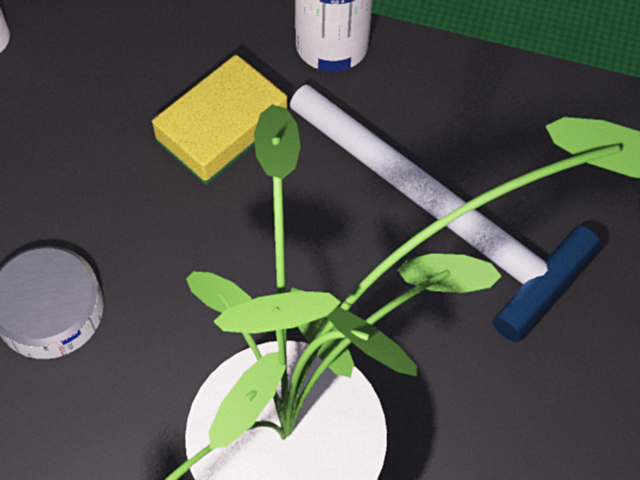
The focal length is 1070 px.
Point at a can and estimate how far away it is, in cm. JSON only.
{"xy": [48, 302], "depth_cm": 82.2}
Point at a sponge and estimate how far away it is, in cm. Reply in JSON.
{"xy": [216, 119], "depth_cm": 90.4}
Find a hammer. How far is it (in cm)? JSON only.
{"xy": [468, 227], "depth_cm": 87.2}
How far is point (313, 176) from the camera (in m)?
0.918
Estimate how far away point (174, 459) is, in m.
0.802
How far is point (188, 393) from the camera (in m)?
0.826
